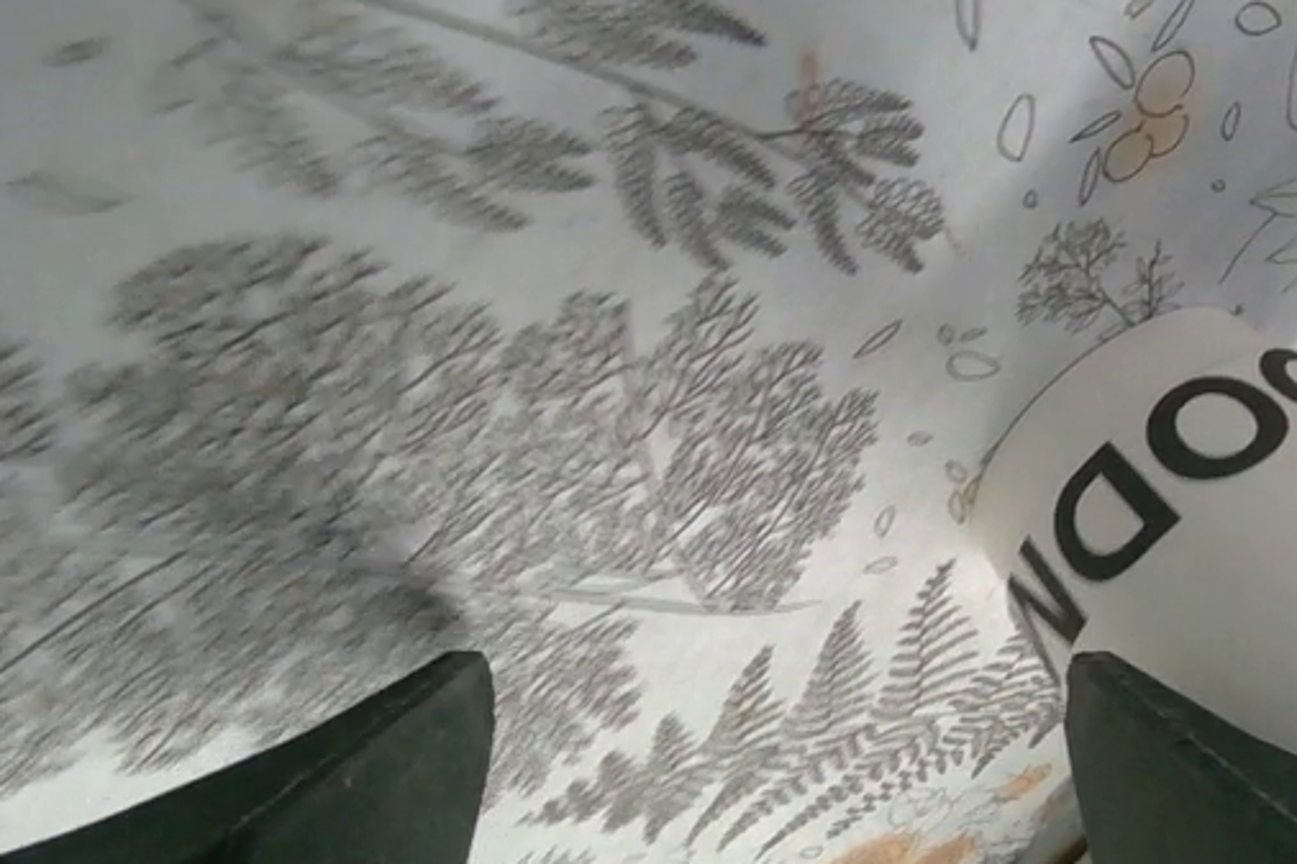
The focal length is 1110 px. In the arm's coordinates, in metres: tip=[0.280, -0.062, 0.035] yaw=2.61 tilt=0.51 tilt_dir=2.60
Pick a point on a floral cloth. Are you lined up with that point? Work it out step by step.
Floral cloth: pixel (390, 278)
Where the gripper would land: (706, 540)
Error right in the picture ≈ -0.031 m
Error up in the picture ≈ 0.060 m
Picture right, in the arm's axes = (cos(yaw), sin(yaw)) = (cos(2.61), sin(2.61)) = (-0.862, 0.507)
Picture up, in the arm's axes = (-sin(yaw), cos(yaw)) = (-0.507, -0.862)
Move = error right × picture right + error up × picture up = -0.031 × (-0.862, 0.507) + 0.060 × (-0.507, -0.862) = (-0.004, -0.067) m
Target = tip + move = (0.280, -0.062) + (-0.004, -0.067) = (0.276, -0.129) m
Distance to move = √((-0.004)² + (-0.067)²) = 0.067 m
Lined up (within 0.02 m)? 0.067 ≥ 0.02, so no
